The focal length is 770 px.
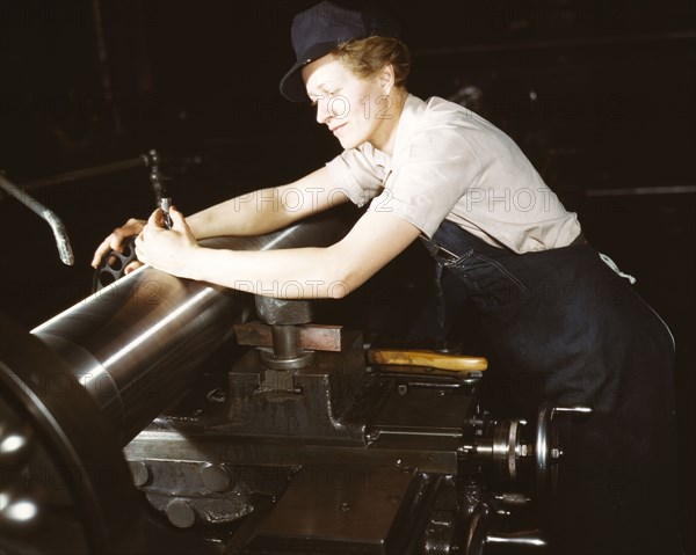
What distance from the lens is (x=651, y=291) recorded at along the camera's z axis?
425 centimetres

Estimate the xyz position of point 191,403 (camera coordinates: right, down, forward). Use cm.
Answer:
(-28, 22, 136)

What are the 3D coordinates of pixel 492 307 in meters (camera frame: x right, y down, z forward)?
(0.32, 0.07, 1.71)

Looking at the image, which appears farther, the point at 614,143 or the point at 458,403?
the point at 614,143

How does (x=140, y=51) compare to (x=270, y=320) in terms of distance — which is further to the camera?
(x=140, y=51)

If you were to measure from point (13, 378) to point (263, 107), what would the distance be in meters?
4.13

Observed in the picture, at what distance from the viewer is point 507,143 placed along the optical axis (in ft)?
5.30

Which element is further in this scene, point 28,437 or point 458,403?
point 458,403

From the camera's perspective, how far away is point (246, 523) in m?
1.23

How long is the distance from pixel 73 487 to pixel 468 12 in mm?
4835

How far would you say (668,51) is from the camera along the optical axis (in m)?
4.89

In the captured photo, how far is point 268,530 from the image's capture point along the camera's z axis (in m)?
1.03

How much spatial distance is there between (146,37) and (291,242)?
104 inches

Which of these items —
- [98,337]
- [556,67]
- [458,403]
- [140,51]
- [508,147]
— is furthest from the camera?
[556,67]

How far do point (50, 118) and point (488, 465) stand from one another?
268cm

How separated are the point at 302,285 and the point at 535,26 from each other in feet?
14.0

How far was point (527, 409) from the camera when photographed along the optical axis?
1766mm

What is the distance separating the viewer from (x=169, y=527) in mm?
1355

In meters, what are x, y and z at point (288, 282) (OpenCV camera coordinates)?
(-0.10, 0.01, 1.30)

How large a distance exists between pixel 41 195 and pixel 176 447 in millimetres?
1906

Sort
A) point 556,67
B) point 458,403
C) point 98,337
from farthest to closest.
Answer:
point 556,67
point 458,403
point 98,337

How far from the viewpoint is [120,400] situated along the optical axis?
1108 millimetres

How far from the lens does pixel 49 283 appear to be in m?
2.43
